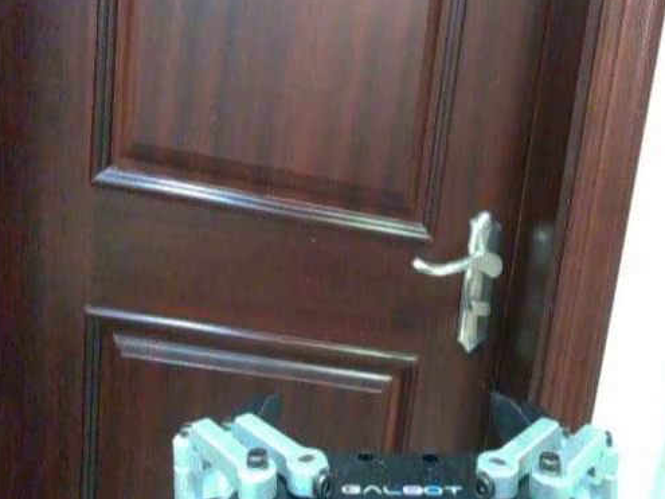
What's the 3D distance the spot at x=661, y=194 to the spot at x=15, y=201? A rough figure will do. 82 centimeters
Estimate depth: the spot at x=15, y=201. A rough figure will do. 60 centimeters
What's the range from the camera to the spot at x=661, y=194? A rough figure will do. 51 centimeters
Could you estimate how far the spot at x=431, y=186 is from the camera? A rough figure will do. 60 centimeters
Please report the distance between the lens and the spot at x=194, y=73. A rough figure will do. 59 centimeters
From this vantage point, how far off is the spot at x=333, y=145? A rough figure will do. 60 centimeters
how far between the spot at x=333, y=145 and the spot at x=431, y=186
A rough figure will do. 14 centimeters
